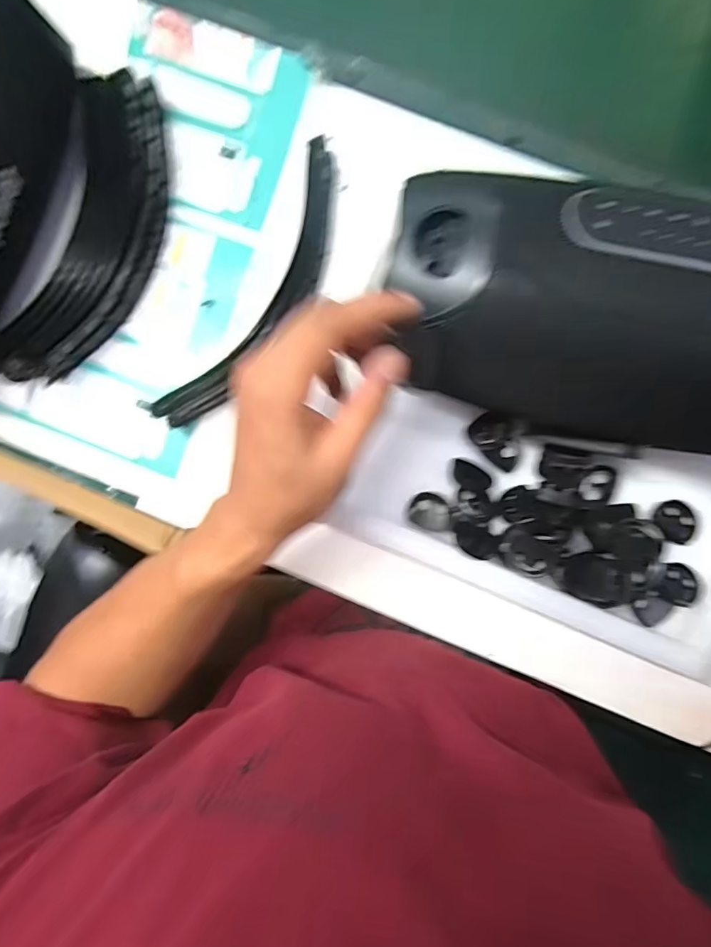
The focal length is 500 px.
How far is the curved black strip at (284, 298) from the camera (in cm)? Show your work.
Edge pixels: (334, 157), (170, 428)
Real size ~ 25.1 cm
Size in the image = sqrt((334 - 170)**2 + (428 - 157)**2) = 317 px
Distance from the camera = focal length * real size / size in the image = 500 * 25.1 / 317 = 39.6 cm
